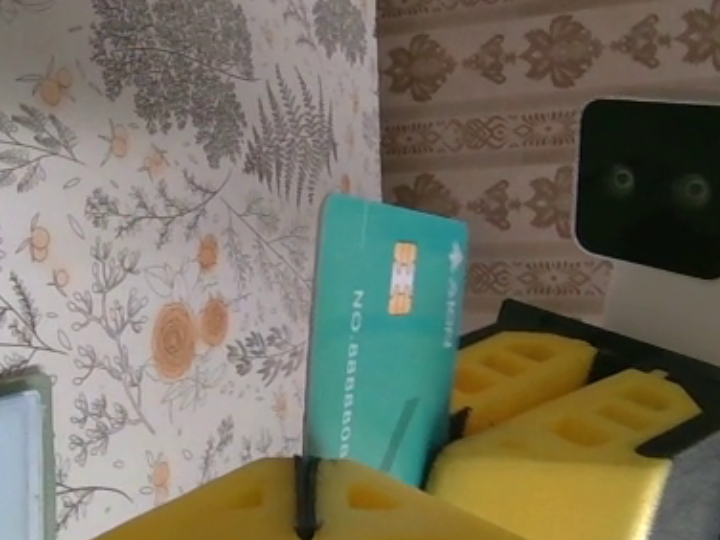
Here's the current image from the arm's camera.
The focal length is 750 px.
- far object pixel (226, 445) vs pixel (313, 169): pixel (313, 169)
- far object pixel (219, 205) vs pixel (0, 523): pixel (219, 205)
- far object pixel (554, 125) vs pixel (200, 150): pixel (554, 125)
